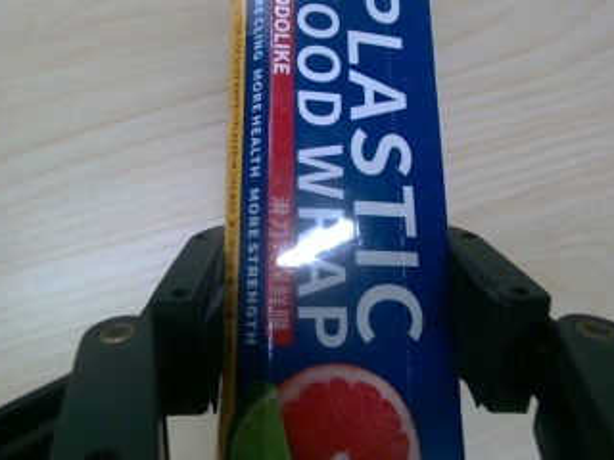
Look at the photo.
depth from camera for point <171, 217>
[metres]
0.169 metres
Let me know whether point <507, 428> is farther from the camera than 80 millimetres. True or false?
true
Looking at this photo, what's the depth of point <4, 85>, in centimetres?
16.6 centimetres
